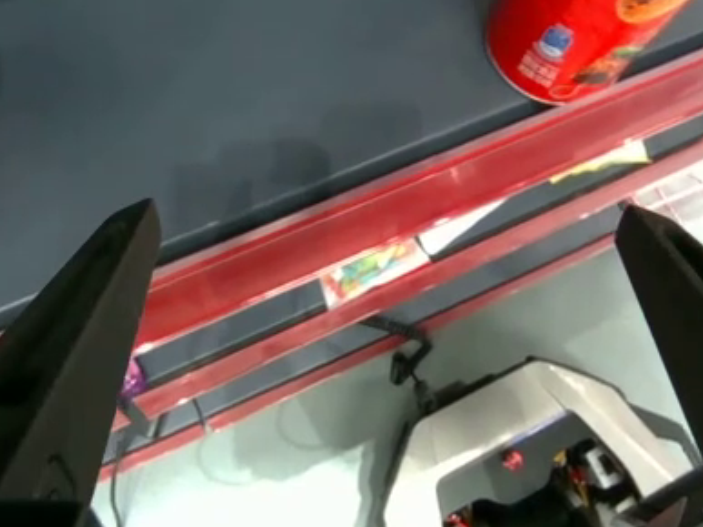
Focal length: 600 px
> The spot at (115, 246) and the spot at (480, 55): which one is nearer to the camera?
the spot at (115, 246)
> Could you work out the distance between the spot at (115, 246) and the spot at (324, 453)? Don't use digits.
one hundred six centimetres
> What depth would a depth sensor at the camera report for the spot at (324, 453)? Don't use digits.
one hundred eleven centimetres
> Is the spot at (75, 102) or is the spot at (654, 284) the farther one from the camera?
the spot at (75, 102)
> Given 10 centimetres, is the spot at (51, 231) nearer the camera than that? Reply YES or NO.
NO
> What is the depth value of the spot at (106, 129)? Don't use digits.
twenty-five centimetres
